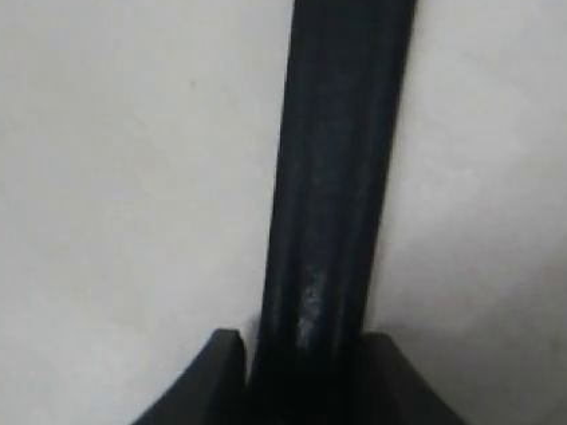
The distance of the surface at column 495, row 63 from the surface at column 536, row 319 is about 4 cm.
The actual distance between the surface at column 456, row 86 and the surface at column 429, row 38 is close to 1 cm.
The distance between the lens and the surface at column 456, row 46 is 11 cm.
Looking through the camera, the surface at column 495, row 63 is about 11 cm away.
The range from the camera to the surface at column 562, row 195 is 11 cm.
The real-world distance between the surface at column 562, row 195 and the surface at column 475, row 16 is approximately 3 cm.
The z-distance from the camera to the surface at column 475, row 16 is 11 cm.
The surface at column 429, row 38 appears at a camera distance of 11 cm.
